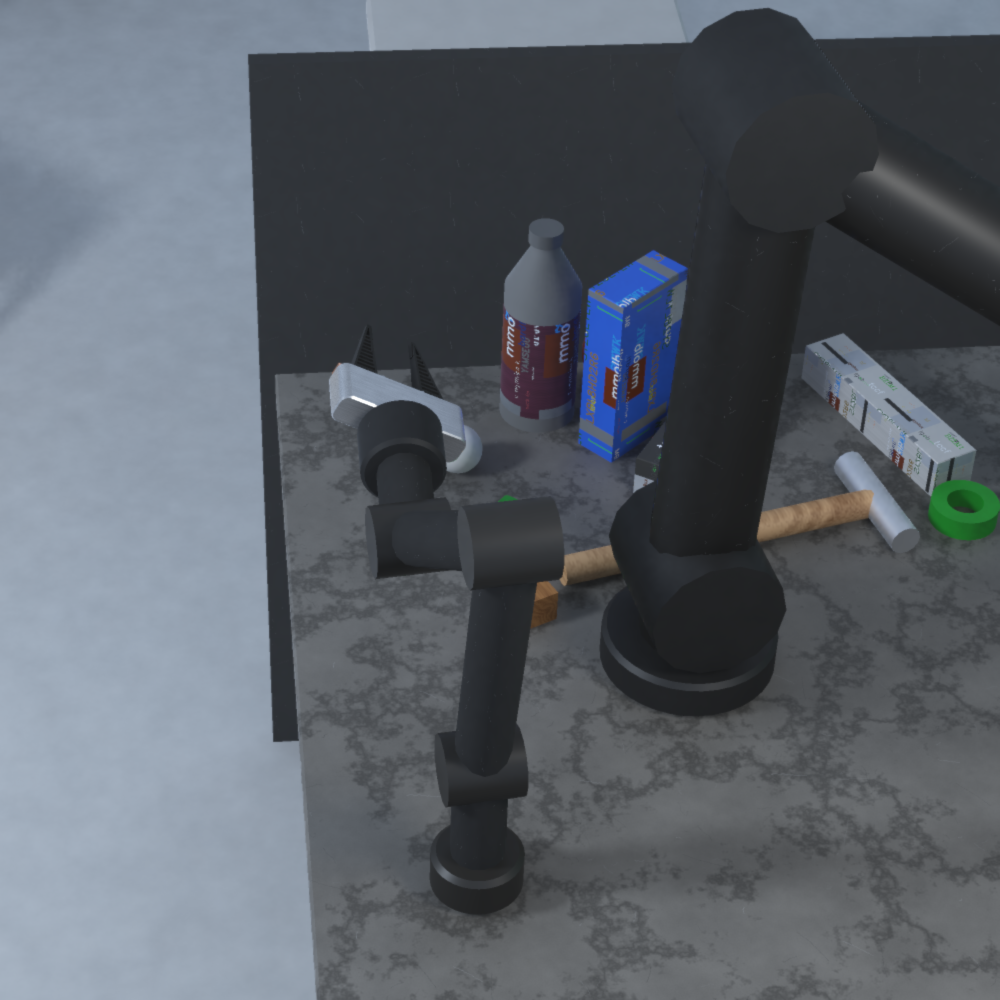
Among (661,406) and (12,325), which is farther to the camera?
(12,325)

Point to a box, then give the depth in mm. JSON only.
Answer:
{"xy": [887, 413], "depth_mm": 2196}

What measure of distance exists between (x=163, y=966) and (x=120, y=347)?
1.160 meters

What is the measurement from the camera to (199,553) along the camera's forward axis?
3.250 meters

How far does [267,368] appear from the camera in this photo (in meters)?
2.632

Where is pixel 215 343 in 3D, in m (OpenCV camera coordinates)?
(-0.415, -0.228, 3.611)

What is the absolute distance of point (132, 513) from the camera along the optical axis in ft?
10.854

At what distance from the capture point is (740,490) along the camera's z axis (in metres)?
1.840

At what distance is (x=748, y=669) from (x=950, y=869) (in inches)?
8.86

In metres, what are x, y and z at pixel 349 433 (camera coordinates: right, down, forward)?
(-0.134, -0.059, 2.211)

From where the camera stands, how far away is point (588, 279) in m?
2.604

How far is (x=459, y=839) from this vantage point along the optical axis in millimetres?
1756

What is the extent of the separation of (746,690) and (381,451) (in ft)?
1.205

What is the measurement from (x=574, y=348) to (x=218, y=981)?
918 millimetres

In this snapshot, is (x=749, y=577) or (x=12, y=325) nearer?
(x=749, y=577)

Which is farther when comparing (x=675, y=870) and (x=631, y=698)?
(x=631, y=698)

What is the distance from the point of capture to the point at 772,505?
2.152 m

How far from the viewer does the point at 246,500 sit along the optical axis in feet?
10.948
